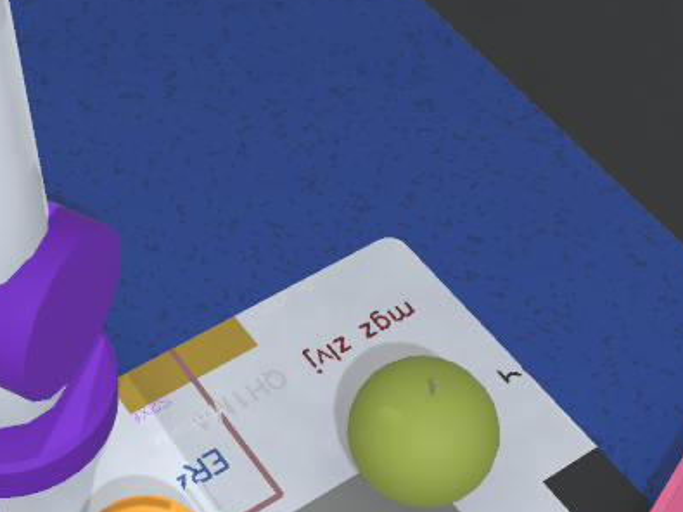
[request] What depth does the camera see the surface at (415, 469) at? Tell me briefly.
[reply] Approximately 73.9 cm.
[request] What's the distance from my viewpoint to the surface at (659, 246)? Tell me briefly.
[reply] About 92.7 cm.
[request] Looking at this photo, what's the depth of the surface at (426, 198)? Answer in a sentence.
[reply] I'd estimate 93.6 cm.
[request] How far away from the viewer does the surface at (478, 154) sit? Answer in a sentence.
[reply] The depth is 96.5 cm.
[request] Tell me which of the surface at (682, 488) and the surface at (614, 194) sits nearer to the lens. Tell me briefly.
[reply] The surface at (682, 488).
